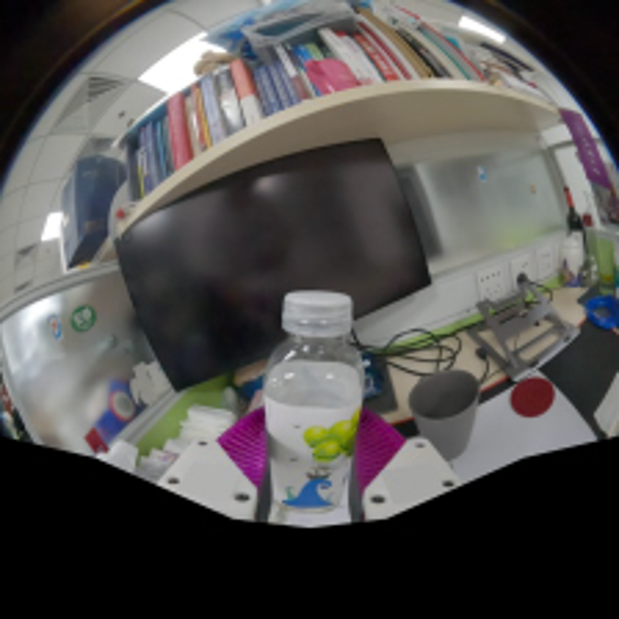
need distance the grey cup near column 443, row 413 to point column 335, row 327 Just about 26.9 cm.
need distance point column 197, row 465 to point column 219, row 286 Just about 33.9 cm.
need distance point column 424, row 363 to point column 252, row 150 Just about 50.5 cm.
need distance point column 410, row 183 to point column 139, row 382 Just about 67.4 cm.
